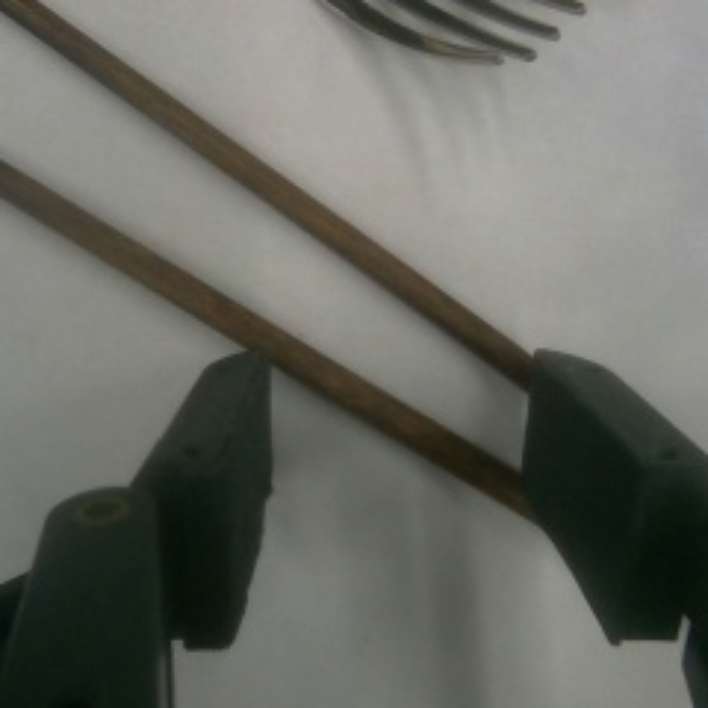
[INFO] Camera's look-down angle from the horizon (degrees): 85
